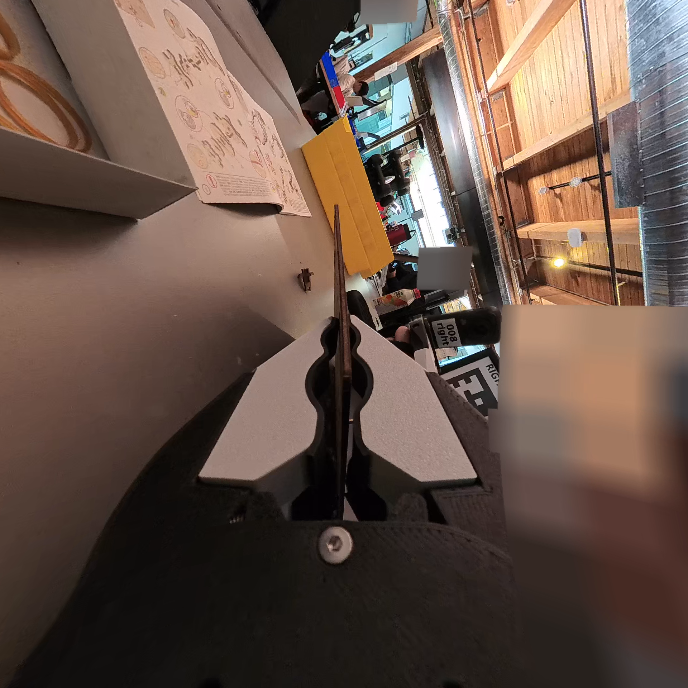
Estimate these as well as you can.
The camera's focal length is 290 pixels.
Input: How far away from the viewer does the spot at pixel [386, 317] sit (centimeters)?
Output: approx. 208.1 centimeters
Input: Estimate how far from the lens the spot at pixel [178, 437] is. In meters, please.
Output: approx. 0.075 meters
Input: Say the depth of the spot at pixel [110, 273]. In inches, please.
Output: approx. 4.4 inches
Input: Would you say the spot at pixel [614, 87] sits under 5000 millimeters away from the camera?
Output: yes
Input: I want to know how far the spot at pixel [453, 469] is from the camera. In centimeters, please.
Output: approx. 6.6 centimeters
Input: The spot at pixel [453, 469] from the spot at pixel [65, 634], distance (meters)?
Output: approx. 0.073 meters
